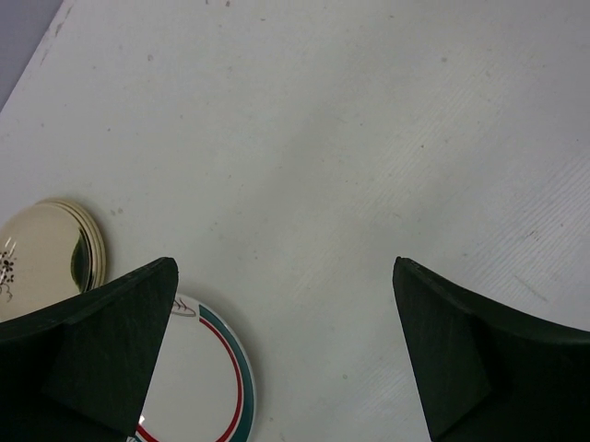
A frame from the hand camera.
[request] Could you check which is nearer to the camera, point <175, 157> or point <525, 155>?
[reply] That would be point <525, 155>.
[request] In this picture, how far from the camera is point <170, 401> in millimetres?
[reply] I'd estimate 397 mm.
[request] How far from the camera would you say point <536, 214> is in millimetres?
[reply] Looks like 292 mm.
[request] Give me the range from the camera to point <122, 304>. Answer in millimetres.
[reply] That's 104 mm.
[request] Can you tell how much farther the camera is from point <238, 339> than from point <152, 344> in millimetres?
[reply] Point <238, 339> sits 223 mm further back.
